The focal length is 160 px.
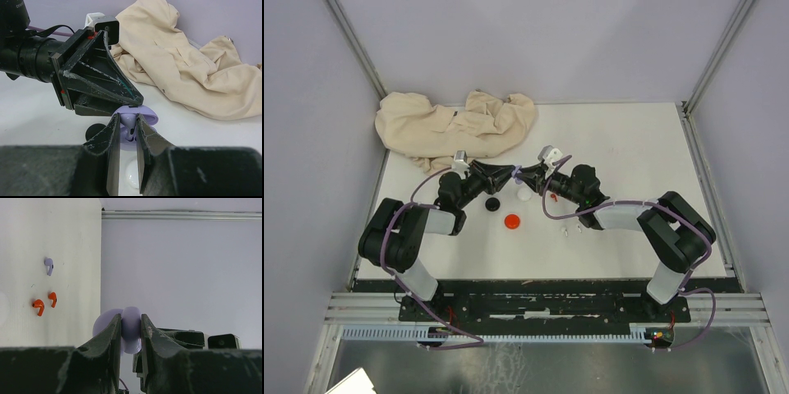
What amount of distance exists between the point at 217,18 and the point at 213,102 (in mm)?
288

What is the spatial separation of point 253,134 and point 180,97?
0.580ft

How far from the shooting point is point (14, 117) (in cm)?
34.9

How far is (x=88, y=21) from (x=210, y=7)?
439 mm

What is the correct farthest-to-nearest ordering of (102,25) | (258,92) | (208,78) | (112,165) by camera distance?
1. (208,78)
2. (258,92)
3. (102,25)
4. (112,165)

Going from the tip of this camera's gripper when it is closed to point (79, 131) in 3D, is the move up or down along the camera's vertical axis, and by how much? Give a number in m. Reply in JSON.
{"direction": "down", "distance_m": 0.053}

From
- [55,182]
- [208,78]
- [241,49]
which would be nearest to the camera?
[55,182]

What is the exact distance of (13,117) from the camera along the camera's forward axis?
348mm

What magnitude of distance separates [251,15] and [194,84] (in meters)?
0.236

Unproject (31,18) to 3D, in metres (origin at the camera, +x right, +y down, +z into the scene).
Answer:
(-0.325, -0.260, 0.515)

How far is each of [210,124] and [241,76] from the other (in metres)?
0.132

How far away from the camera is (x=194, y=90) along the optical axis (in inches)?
15.11

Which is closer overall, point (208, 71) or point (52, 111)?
point (52, 111)

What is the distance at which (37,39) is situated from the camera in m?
0.191

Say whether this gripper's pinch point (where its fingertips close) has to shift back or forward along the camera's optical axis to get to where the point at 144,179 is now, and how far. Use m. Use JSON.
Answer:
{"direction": "back", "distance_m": 0.083}

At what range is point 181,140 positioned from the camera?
33.2 centimetres

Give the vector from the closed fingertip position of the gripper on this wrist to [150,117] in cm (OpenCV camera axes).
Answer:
(2.1, 0.2, 1.0)

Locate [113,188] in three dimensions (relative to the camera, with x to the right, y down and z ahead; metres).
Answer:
(-0.009, 0.046, 0.080)

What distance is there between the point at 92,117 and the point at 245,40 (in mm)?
458

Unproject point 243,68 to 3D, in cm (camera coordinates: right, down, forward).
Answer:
(25.9, -7.0, 36.5)

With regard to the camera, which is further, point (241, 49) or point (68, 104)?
point (241, 49)

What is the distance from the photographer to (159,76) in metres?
0.399

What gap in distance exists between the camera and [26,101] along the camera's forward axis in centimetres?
38.1

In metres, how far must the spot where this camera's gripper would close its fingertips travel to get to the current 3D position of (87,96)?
0.061

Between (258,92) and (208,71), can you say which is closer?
(258,92)

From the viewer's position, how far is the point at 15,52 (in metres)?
0.185

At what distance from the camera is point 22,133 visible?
0.323 meters
